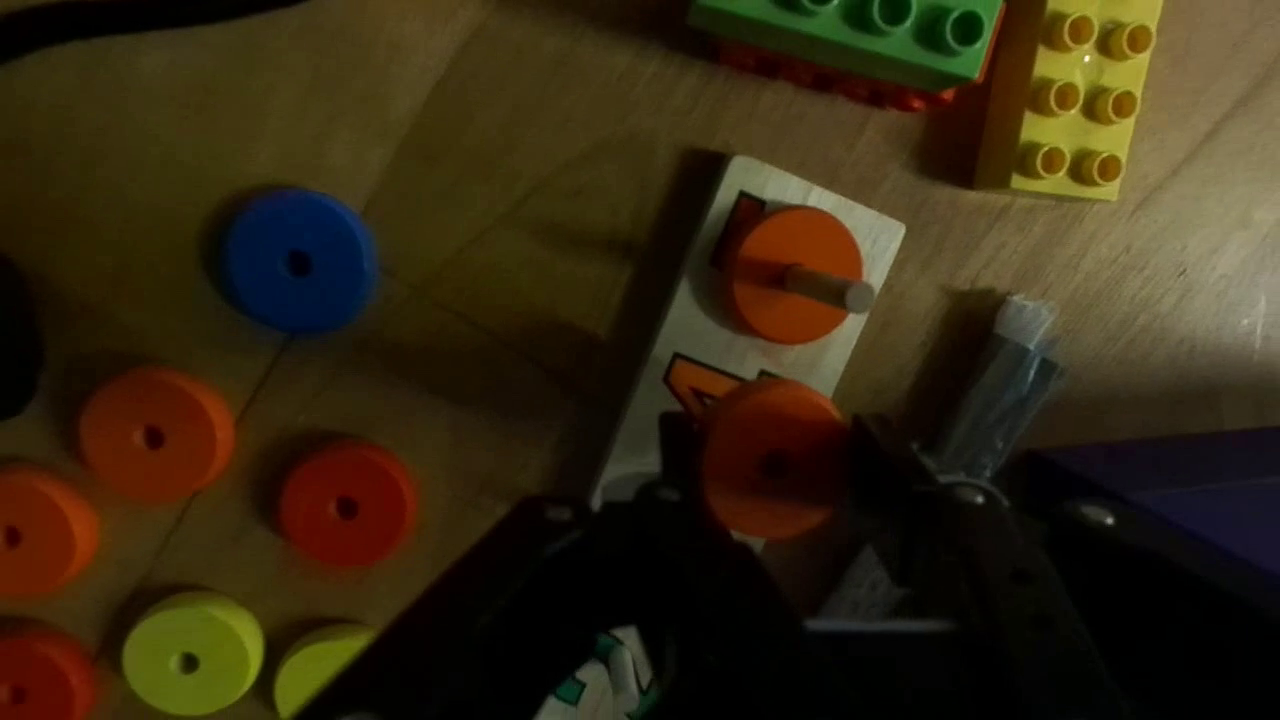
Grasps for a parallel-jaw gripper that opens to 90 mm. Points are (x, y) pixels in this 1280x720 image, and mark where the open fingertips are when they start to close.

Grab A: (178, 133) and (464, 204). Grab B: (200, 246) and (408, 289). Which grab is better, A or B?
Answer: B

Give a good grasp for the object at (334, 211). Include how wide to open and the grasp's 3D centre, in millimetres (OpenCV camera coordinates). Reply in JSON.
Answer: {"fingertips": [[271, 152], [342, 366]], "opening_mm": 60, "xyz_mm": [-92, -28, 201]}

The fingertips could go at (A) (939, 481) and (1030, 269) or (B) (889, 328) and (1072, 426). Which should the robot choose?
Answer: A

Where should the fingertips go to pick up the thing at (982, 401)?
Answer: [[954, 492], [1028, 260]]

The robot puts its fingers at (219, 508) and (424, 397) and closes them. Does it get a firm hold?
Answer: No

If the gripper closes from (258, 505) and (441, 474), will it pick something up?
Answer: Yes

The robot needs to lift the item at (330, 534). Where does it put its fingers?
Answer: [[288, 420], [409, 575]]

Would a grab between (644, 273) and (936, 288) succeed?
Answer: Yes

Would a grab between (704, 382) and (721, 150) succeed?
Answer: No

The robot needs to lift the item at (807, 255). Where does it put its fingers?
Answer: [[788, 403], [807, 133]]

